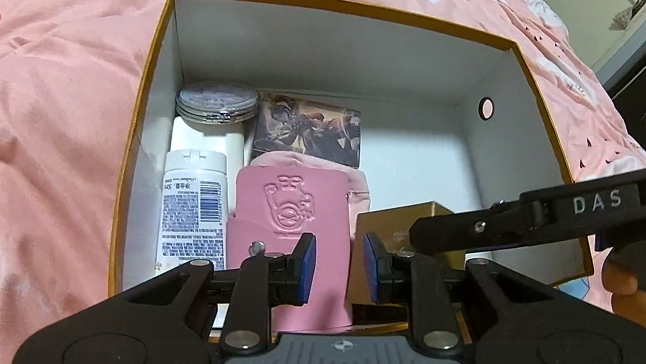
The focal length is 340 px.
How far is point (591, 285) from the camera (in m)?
0.232
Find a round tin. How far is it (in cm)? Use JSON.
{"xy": [217, 102], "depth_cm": 24.8}
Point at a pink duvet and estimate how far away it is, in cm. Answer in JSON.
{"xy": [92, 84], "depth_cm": 18.3}
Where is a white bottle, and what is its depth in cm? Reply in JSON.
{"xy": [191, 211], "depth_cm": 19.3}
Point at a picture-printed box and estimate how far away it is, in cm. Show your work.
Position in the image: (308, 129)
Edge pixels: (256, 123), (360, 134)
Apparent span = √((360 - 256)² + (134 - 123)²) = 105 px
True span ≈ 8.9 cm
Distance from the camera = focal length × true span / apparent span = 340 × 8.9 / 105 = 28.8 cm
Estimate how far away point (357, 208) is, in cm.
25.5
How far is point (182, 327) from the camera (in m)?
0.057
